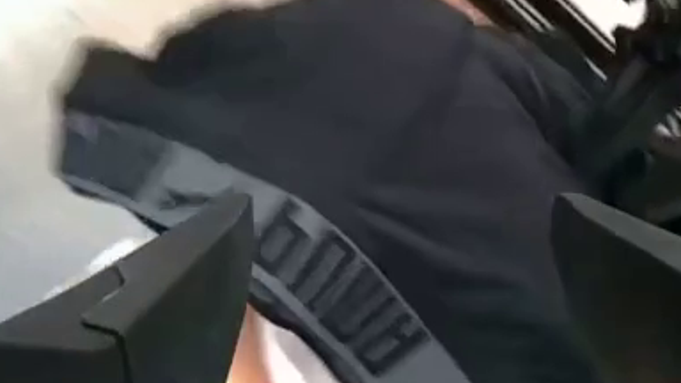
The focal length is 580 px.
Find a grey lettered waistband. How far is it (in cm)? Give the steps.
Location: (346, 298)
Opposite edges: (266, 314), (336, 227)
Span in the image = √((336 - 266)² + (314 - 227)²) = 112 px
Real span ≈ 3.8 cm
Depth = focal length × real span / span in the image = 580 × 3.8 / 112 = 19.7 cm
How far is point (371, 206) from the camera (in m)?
0.207
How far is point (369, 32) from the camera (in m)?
0.239
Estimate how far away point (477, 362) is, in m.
0.198
